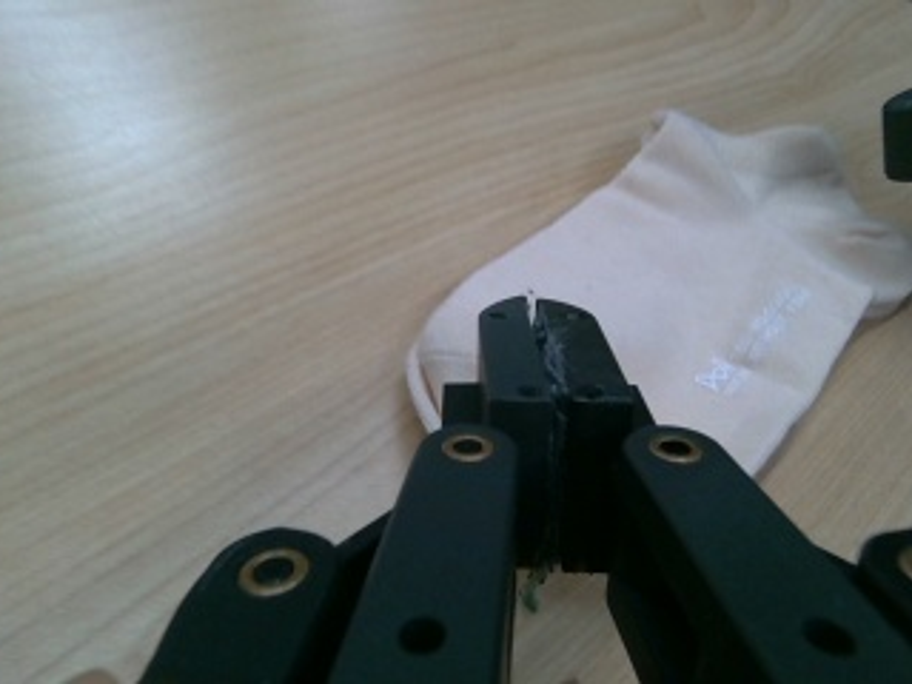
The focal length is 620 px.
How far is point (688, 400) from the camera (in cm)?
14.9
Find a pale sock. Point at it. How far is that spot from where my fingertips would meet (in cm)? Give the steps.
Where the fingertips would meet: at (523, 383), depth: about 11.4 cm
Pale sock: at (705, 300), depth: about 17.3 cm
Ahead = object depth - fingertip depth = 17.3 - 11.4 = 5.9 cm
Right of the fingertips: about 5.6 cm
Down from the fingertips: about -1.9 cm
Straight-line distance = sqrt(ahead^2 + right^2 + down^2) = sqrt(5.9^2 + 5.6^2 + (-1.9)^2) = 8.4 cm
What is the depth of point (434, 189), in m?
0.186
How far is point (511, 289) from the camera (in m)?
0.161
